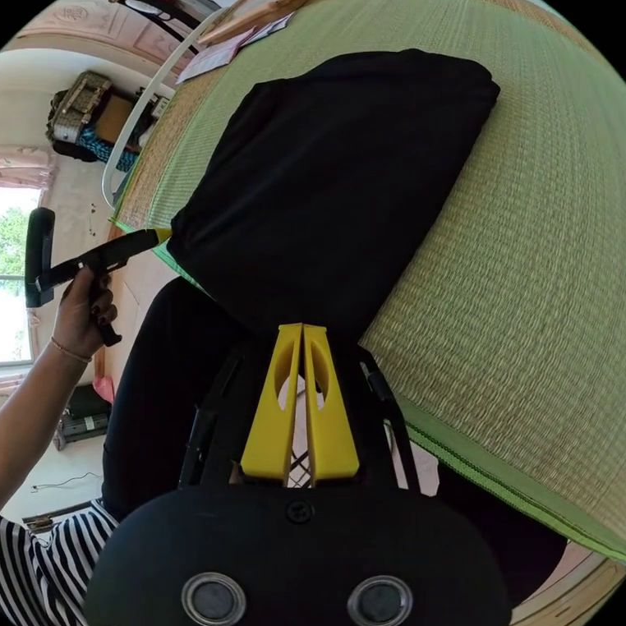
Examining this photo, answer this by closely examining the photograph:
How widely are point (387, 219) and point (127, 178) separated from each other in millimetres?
939

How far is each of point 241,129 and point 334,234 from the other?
24.0cm

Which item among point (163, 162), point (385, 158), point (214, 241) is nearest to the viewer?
point (385, 158)

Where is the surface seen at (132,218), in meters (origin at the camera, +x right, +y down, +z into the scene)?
(-0.529, -0.295, 0.531)

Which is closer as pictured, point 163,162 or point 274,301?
point 274,301

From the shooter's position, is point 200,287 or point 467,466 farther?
point 200,287

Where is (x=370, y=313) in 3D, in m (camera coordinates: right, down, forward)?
(0.052, 0.000, 0.206)

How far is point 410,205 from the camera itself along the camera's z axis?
0.629 ft

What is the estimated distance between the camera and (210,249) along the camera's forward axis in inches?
11.37

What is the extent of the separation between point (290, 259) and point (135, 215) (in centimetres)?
61.5

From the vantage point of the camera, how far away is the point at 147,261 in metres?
1.914

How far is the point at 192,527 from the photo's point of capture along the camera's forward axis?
0.112ft

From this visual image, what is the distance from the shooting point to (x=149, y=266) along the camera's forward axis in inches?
74.53

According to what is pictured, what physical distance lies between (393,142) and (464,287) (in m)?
0.162

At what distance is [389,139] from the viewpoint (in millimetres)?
200

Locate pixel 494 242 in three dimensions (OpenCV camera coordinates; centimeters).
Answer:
(16.3, -6.6, 16.7)

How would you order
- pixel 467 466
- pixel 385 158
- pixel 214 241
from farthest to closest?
1. pixel 214 241
2. pixel 385 158
3. pixel 467 466

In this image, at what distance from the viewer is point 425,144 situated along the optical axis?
0.185 meters

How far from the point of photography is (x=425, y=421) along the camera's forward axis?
0.577ft

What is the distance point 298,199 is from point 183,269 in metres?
0.200

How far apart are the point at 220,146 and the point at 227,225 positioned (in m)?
0.141

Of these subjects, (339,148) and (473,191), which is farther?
(339,148)

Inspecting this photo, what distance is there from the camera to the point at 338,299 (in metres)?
0.216
